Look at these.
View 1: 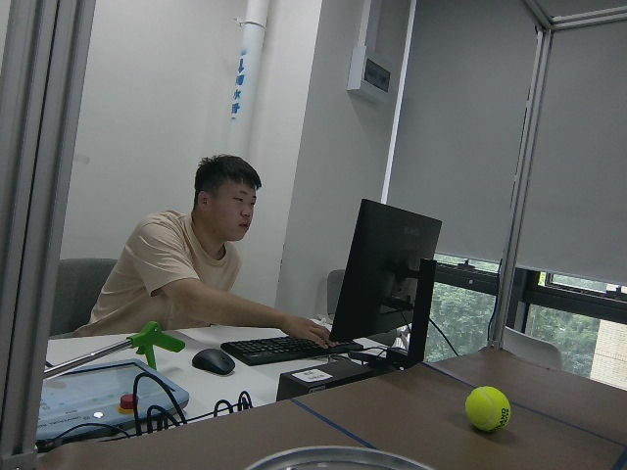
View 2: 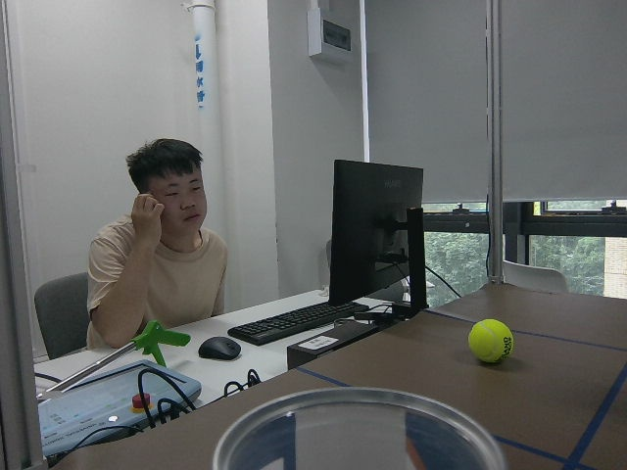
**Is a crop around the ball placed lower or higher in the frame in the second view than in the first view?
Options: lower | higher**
higher

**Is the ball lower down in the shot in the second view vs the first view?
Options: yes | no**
no

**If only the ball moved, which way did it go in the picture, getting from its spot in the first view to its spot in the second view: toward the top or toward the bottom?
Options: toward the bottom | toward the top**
toward the top

